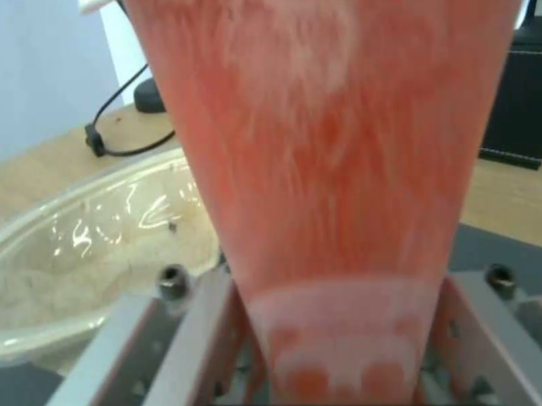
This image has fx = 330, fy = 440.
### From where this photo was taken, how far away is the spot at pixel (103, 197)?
Maybe 24.1 cm.

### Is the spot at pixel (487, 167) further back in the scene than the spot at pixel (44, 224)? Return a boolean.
True

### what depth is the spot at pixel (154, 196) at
Approximately 25.6 cm.

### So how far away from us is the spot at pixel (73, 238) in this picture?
I'd say 22.4 cm.

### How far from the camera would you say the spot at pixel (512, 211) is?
Close to 26.7 cm.

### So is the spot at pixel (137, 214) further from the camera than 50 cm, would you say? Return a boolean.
False

